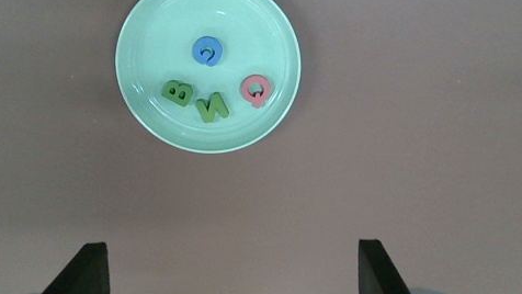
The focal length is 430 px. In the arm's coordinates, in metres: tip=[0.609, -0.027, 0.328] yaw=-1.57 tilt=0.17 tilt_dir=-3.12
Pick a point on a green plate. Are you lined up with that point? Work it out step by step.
Green plate: at (160, 59)
Spot straight below the gripper: (247, 65)
Error right in the picture ~ -0.097 m
Error up in the picture ~ 0.008 m
Picture right, in the arm's axes = (cos(yaw), sin(yaw)) = (cos(-1.57), sin(-1.57)) = (0.001, -1.000)
Picture up, in the arm's axes = (-sin(yaw), cos(yaw)) = (1.000, 0.001)
Move = error right * picture right + error up * picture up = -0.097 * (0.001, -1.000) + 0.008 * (1.000, 0.001) = (0.008, 0.097) m
Goal = tip + move = (0.609, -0.027) + (0.008, 0.097) = (0.617, 0.070) m
Length of the move = sqrt(0.008**2 + 0.097**2) = 0.097 m
Lined up (within 0.02 m)? 0.097 >= 0.02, so no
